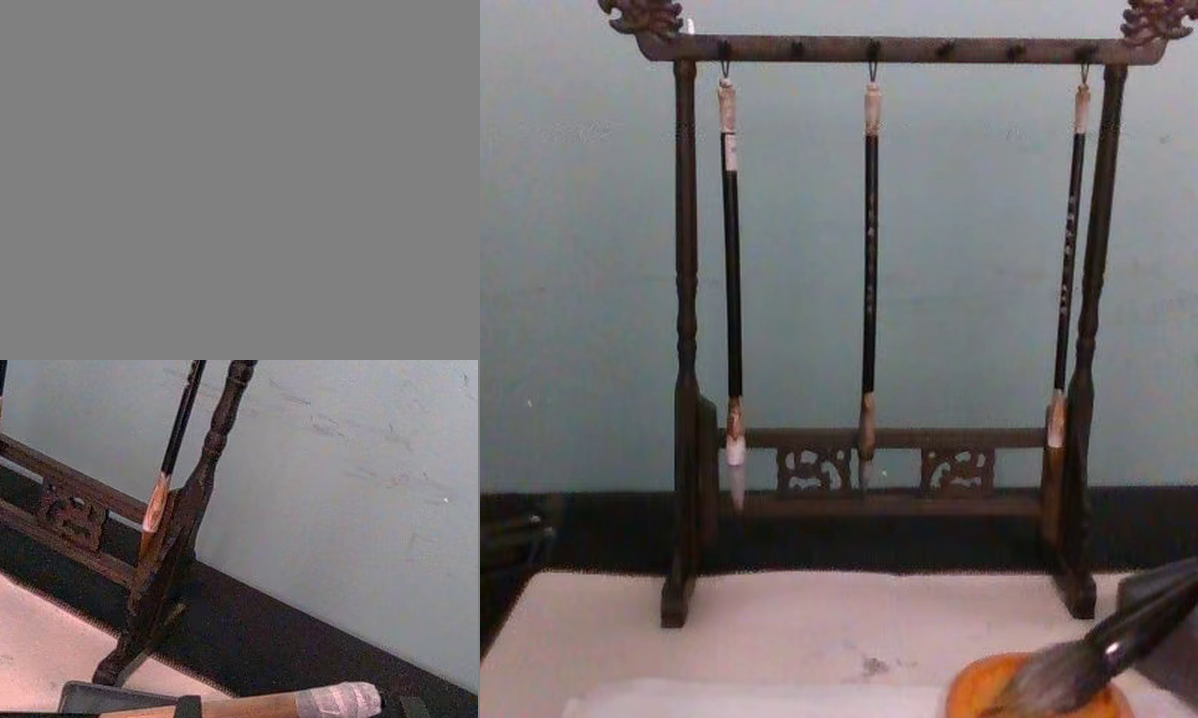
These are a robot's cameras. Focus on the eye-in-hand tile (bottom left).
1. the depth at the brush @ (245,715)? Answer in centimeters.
19.5 cm.
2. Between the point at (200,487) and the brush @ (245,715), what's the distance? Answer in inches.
5.4 in.
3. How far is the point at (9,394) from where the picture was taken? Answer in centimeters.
51.9 cm.
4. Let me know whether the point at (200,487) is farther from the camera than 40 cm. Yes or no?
No.
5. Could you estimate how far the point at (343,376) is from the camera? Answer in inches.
15.7 in.
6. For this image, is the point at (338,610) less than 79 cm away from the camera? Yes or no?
Yes.
